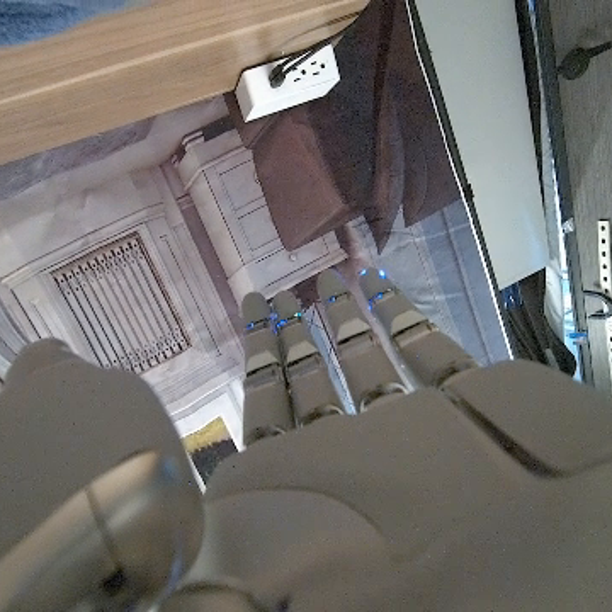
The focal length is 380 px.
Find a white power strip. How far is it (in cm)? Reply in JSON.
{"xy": [313, 77], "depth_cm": 55.1}
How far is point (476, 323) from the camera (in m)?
0.747
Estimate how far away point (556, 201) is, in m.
1.596
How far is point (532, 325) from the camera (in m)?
1.892
